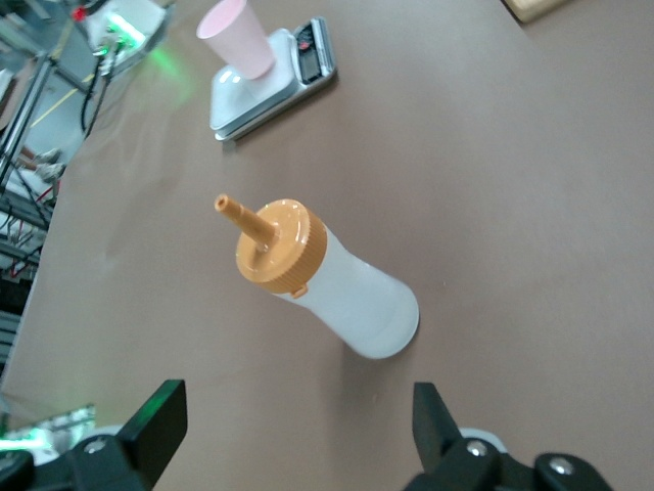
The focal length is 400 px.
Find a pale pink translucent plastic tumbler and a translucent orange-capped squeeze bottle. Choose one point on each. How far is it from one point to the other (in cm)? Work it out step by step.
Pale pink translucent plastic tumbler: pixel (230, 28), depth ≈ 48.3 cm
Translucent orange-capped squeeze bottle: pixel (289, 255), depth ≈ 20.9 cm
Gap across the image ≈ 29.2 cm
Depth gap = 48.3 - 20.9 = 27.4 cm
Straight-line distance = sqrt(gap across the image^2 + depth gap^2) = sqrt(29.2^2 + 27.4^2) = 40.0 cm
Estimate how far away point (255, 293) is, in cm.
43.6
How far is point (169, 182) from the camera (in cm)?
63.5
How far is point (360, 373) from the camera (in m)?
0.335
